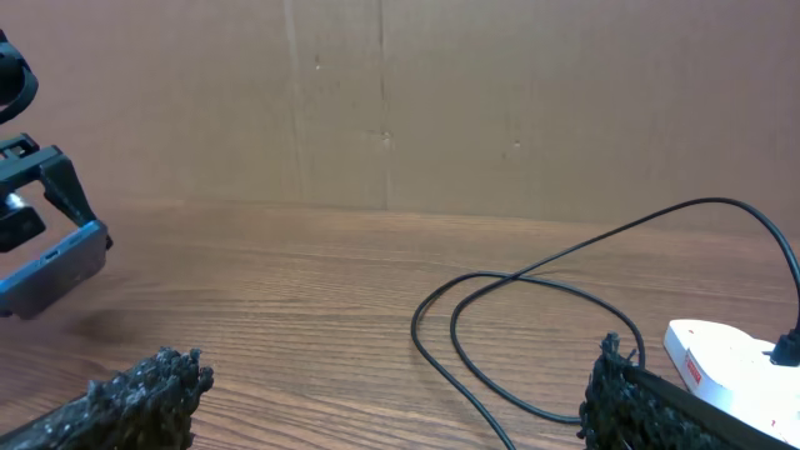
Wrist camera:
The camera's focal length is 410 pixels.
Operator: Would a 0.33 m advance of the TCP along its approach vector fall short of the phone near x=38, y=285?
Robot: No.
Operator: Which side would I find the phone near x=38, y=285 on relative to my fingers, left or right?
Robot: Left.
